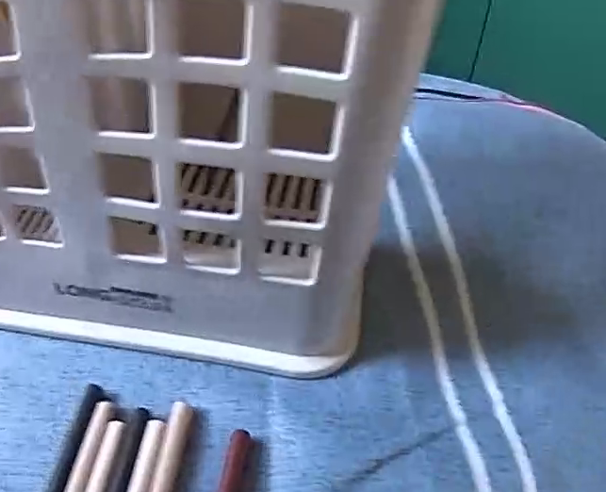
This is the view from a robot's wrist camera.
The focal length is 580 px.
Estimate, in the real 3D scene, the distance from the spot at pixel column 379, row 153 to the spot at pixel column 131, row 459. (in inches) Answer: 3.5 inches
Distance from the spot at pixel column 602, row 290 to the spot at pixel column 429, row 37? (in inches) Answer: 5.2 inches
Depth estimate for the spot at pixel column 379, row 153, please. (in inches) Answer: 4.5 inches
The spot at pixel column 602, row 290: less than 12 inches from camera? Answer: yes
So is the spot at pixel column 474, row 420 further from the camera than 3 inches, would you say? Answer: yes
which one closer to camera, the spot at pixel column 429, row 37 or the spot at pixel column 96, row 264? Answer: the spot at pixel column 429, row 37
